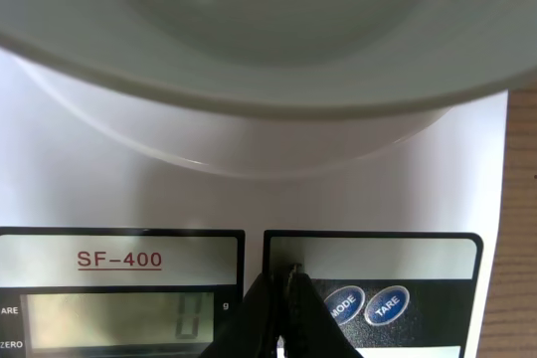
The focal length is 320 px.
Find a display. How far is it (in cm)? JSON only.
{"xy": [76, 319], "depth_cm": 9.1}
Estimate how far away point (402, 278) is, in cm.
10.0
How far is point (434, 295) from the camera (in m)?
0.102
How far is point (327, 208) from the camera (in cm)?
9.3
